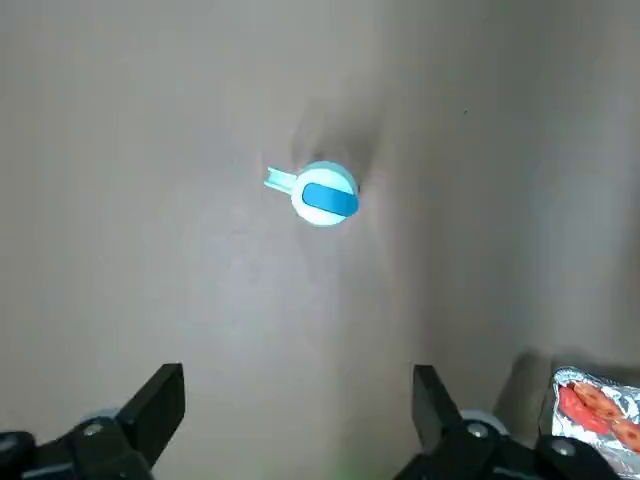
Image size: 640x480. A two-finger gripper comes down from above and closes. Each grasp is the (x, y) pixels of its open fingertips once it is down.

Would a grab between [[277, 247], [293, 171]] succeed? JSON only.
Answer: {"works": false, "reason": "slips"}

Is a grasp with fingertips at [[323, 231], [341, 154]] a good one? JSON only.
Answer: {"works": true}

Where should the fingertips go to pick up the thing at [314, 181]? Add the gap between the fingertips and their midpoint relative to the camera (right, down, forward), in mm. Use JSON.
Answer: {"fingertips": [[286, 176], [367, 207]], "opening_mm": 87, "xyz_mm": [6, -54, 389]}

